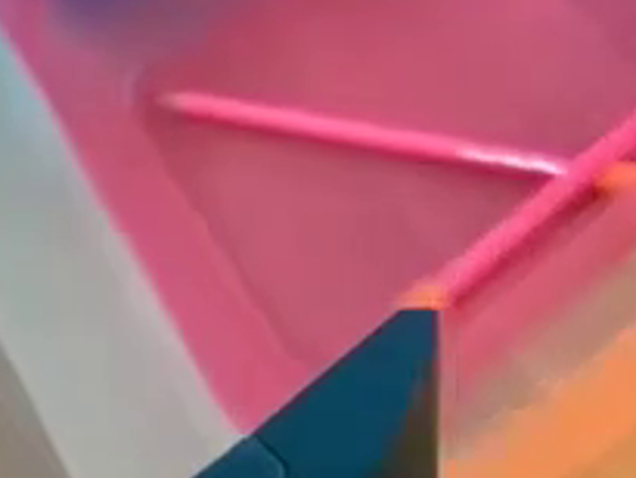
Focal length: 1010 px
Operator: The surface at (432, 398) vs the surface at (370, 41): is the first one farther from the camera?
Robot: No
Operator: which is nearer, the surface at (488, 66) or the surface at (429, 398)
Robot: surface at (429, 398)
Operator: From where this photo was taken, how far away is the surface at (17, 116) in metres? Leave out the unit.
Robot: 0.392
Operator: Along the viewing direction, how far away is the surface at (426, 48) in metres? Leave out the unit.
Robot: 0.342
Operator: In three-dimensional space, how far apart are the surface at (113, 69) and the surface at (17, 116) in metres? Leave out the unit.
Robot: 0.045
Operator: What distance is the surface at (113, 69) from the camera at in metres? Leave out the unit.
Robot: 0.372
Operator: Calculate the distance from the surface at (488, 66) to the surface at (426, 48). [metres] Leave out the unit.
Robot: 0.024
